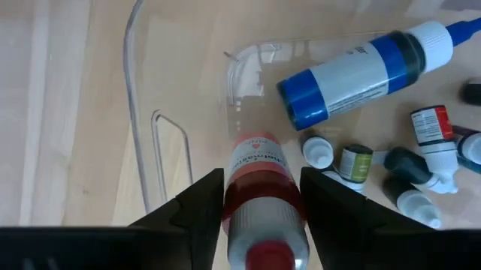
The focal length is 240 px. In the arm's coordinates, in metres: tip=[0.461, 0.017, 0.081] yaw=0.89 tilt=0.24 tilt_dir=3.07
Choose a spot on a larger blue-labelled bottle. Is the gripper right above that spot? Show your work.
Larger blue-labelled bottle: pixel (361, 71)
Spot straight below the gripper: (264, 180)
Gap right in the picture ~ 0.052 m
Gap up in the picture ~ 0.052 m
Picture right, in the arm's axes = (cos(yaw), sin(yaw)) = (cos(0.89), sin(0.89)) = (0.629, 0.777)
Picture up, in the arm's axes = (-sin(yaw), cos(yaw)) = (-0.777, 0.629)
Move = gap right * picture right + gap up * picture up = 0.052 * (0.629, 0.777) + 0.052 * (-0.777, 0.629) = (-0.008, 0.073) m
Goal = tip + move = (0.461, 0.017) + (-0.008, 0.073) = (0.453, 0.090) m
Distance to move = sqrt((-0.008)**2 + 0.073**2) = 0.073 m
Lined up (within 0.02 m)? 0.073 >= 0.02, so no
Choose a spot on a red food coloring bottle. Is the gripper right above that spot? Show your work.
Red food coloring bottle: pixel (258, 196)
Spot straight below the gripper: (264, 180)
Gap right in the picture ~ -0.001 m
Gap up in the picture ~ 0.002 m
Picture right, in the arm's axes = (cos(yaw), sin(yaw)) = (cos(0.89), sin(0.89)) = (0.629, 0.777)
Picture up, in the arm's axes = (-sin(yaw), cos(yaw)) = (-0.777, 0.629)
Move = gap right * picture right + gap up * picture up = -0.001 * (0.629, 0.777) + 0.002 * (-0.777, 0.629) = (-0.002, 0.000) m
Goal = tip + move = (0.461, 0.017) + (-0.002, 0.000) = (0.459, 0.017) m
Distance to move = sqrt((-0.002)**2 + 0.000**2) = 0.002 m
Lined up (within 0.02 m)? 0.002 < 0.02, so yes
